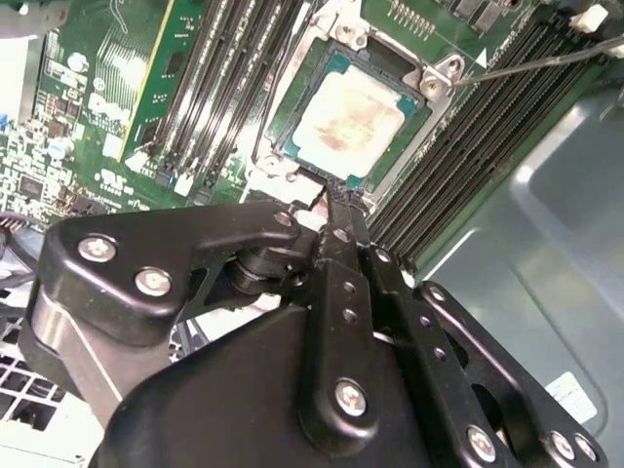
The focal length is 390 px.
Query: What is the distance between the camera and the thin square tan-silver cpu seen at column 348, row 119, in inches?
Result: 7.1 inches.
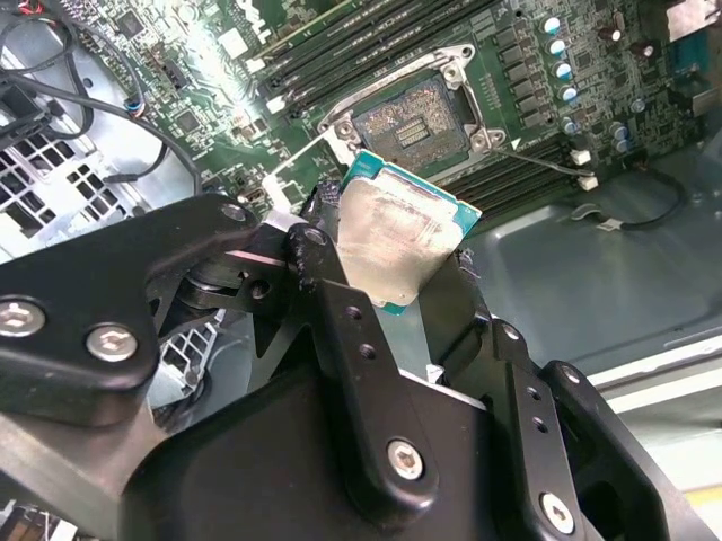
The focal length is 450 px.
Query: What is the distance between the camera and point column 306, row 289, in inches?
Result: 3.7 inches.
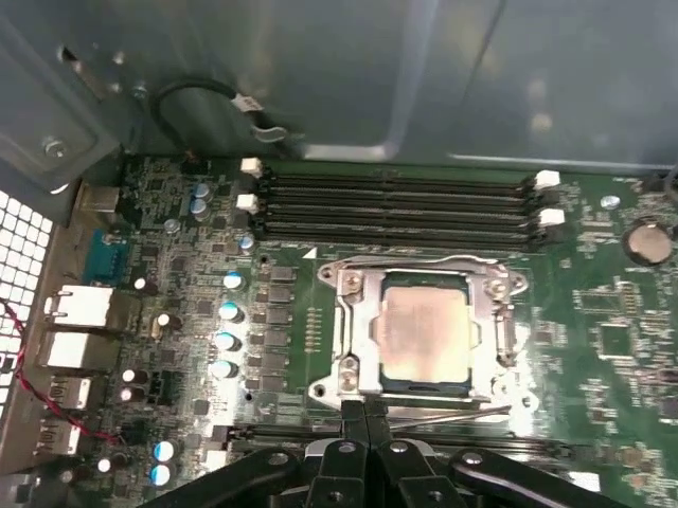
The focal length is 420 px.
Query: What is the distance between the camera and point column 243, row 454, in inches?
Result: 7.0 inches.
